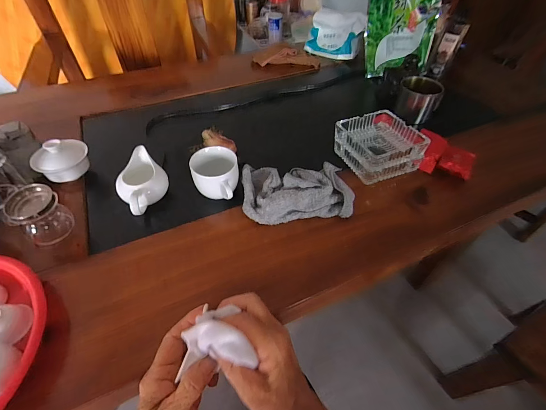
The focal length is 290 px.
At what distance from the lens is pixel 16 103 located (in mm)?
761

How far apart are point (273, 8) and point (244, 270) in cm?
146.3

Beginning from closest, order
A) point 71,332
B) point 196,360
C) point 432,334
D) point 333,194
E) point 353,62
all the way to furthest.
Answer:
point 196,360 < point 71,332 < point 333,194 < point 353,62 < point 432,334

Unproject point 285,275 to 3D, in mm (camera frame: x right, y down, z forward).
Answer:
(18, 99, 403)

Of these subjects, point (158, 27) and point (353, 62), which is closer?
point (353, 62)

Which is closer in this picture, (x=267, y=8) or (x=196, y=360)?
(x=196, y=360)

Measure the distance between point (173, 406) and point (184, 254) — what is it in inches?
8.33

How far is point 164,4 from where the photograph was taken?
138.9 cm

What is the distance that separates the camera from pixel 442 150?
565 mm

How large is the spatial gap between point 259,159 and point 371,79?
18.85 inches

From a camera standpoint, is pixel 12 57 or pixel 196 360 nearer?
pixel 196 360

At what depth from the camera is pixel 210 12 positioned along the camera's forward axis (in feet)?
4.792

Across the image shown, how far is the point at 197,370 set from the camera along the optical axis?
10.08 inches

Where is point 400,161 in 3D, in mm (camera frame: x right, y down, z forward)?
(220, -75, 493)

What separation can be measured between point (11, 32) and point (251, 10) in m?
1.074

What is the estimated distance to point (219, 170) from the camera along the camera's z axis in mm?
451

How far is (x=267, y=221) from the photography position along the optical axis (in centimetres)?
44.6

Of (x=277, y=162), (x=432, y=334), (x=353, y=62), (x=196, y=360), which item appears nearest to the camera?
(x=196, y=360)

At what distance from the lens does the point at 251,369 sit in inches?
9.69

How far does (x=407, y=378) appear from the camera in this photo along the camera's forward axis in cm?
96.1

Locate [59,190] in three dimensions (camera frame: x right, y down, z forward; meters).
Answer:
(-0.374, -0.025, 0.501)

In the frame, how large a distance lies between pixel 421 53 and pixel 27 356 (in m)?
0.980

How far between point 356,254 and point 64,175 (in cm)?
50.4
